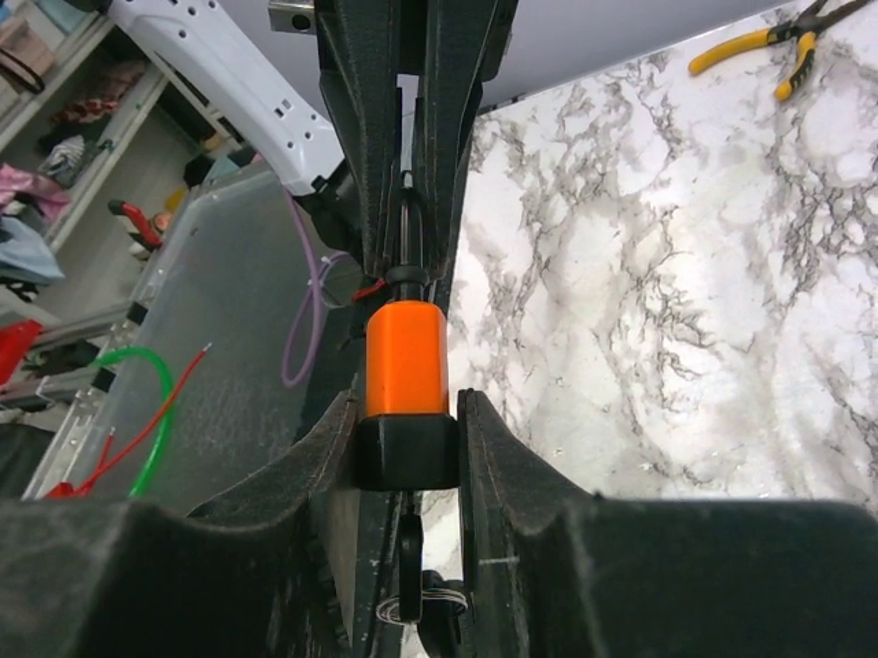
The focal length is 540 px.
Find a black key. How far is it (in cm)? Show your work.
Pixel: (412, 555)
Opposite edges: (408, 623), (411, 510)
Apparent size = √((411 − 408)² + (623 − 510)²) = 113 px
Real size ≈ 2.3 cm
Depth = focal length × real size ÷ apparent size = 540 × 2.3 ÷ 113 = 11.0 cm
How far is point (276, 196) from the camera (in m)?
0.839
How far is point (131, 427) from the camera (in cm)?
68.2
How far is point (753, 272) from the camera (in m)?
0.410
